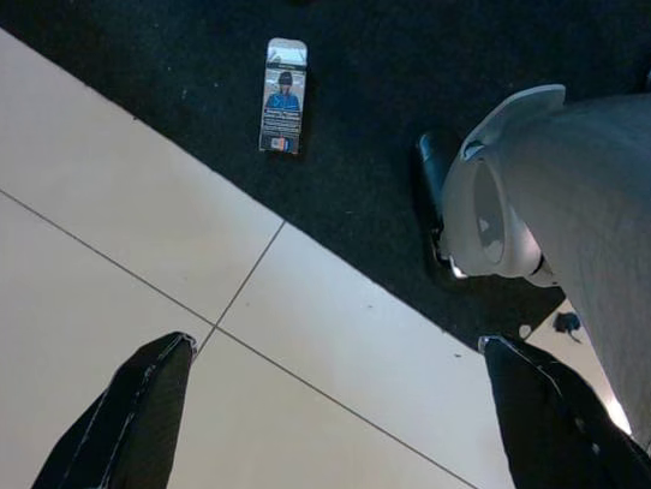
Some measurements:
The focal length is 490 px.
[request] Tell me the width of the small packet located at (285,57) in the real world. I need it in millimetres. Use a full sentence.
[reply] The small packet located at (285,57) has a width of 47 mm.
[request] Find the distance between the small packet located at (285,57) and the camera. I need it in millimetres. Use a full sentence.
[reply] As far as I can tell, the small packet located at (285,57) is 549 mm from the camera.
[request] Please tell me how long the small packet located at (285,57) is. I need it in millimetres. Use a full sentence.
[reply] The longest side of the small packet located at (285,57) is approximately 122 mm.
